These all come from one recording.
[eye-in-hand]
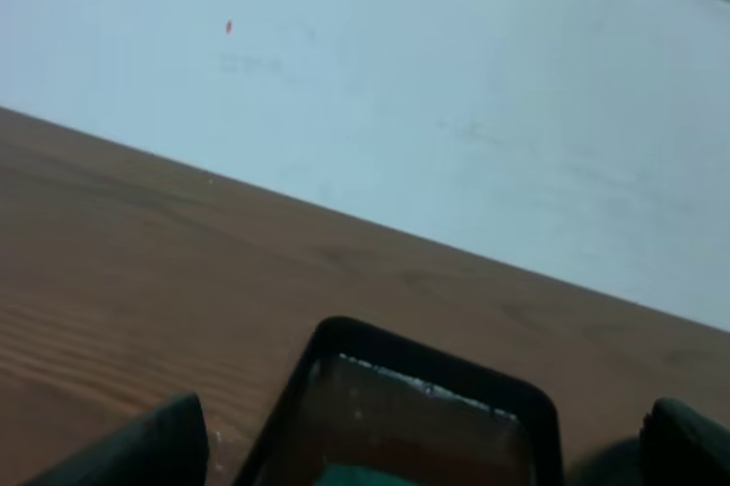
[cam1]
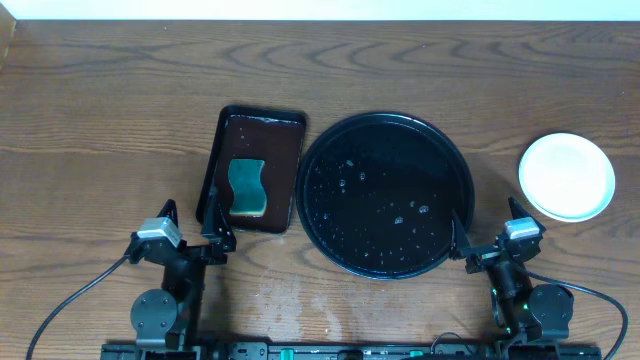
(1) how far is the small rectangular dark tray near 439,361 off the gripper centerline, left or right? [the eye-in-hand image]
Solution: 1.0 cm to the right
